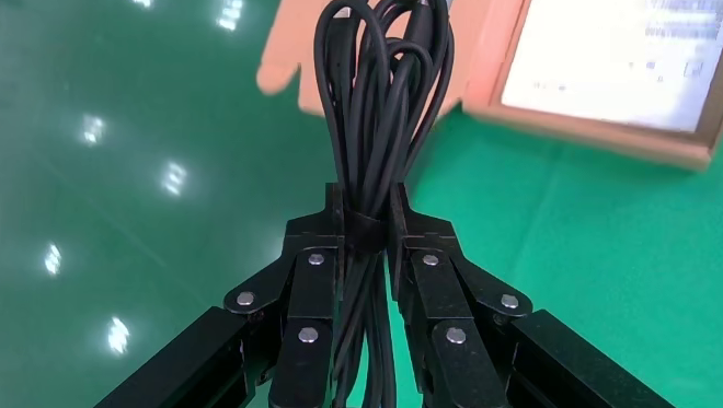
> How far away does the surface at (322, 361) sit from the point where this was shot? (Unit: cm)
~8.8 centimeters
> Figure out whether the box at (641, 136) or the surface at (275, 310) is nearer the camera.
the surface at (275, 310)
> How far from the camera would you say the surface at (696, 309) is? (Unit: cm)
~34.2 centimeters
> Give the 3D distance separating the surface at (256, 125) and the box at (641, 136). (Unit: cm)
~38.9 centimeters
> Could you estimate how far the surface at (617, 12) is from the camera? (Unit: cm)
~36.9 centimeters
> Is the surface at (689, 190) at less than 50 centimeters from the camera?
yes
